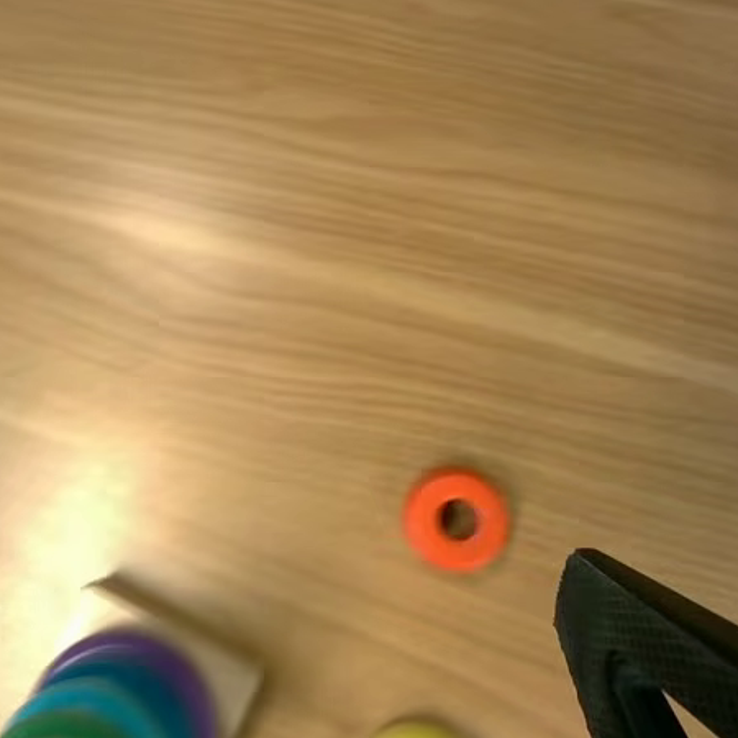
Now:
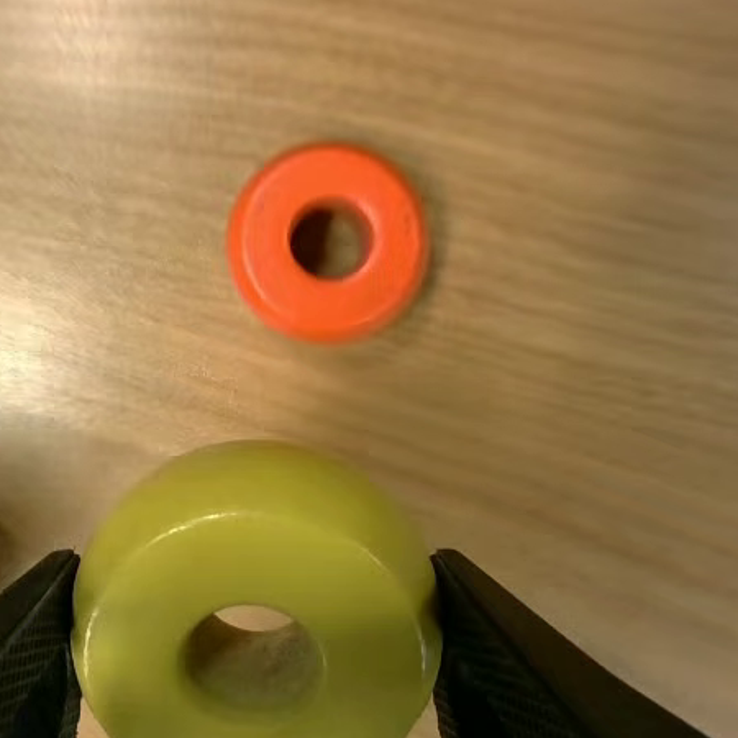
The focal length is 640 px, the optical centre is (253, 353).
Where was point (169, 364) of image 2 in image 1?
[366, 578]
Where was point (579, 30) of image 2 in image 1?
[586, 406]
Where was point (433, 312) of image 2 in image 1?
[514, 555]
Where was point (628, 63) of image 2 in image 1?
[614, 423]
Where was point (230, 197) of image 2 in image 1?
[400, 487]
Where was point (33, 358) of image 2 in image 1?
[289, 570]
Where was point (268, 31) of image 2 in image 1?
[419, 402]
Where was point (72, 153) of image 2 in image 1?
[315, 460]
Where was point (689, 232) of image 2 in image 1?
[658, 515]
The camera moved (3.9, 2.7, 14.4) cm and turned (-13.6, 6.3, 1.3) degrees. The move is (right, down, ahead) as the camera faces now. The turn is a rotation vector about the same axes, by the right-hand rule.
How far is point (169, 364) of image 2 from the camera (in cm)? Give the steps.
In image 1: (366, 578)
Lens distortion: small
Corrected for the turn = (366, 578) rotated by (13.6, -6.3, -1.3) degrees = (293, 414)
Shift in x = 293 - 169 = 124 px
Pixels from centre = 293 - 253 = 40 px
Depth = (focal length × move right - pixels from centre × move ahead) / shift = (640 × 3.9 - 40 × 14.4) / 124 = (2496 - 576) / 124 = 1920 / 124 = 15.5 cm
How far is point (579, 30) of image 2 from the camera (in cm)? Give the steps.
In image 1: (586, 406)
Lens distortion: small
Corrected for the turn = (586, 406) rotated by (13.6, -6.3, -1.3) degrees = (503, 248)
Shift in y = 248 - 30 = 218 px
Pixels from centre = 248 - 353 = -105 px
Depth = (focal length × move down - pixels from centre × move ahead) / shift = (640 × 2.7 - (-105) × 14.4) / 218 = (1728 - (-1512)) / 218 = 3240 / 218 = 14.9 cm
